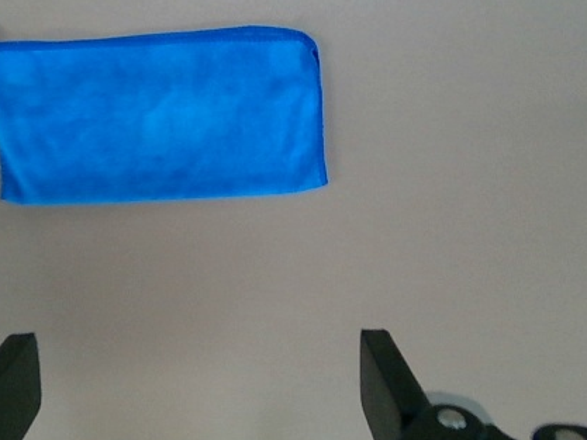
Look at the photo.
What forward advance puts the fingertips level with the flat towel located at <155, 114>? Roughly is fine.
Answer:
roughly 0.33 m
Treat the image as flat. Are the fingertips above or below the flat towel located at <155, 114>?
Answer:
below
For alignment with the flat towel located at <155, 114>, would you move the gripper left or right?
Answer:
left
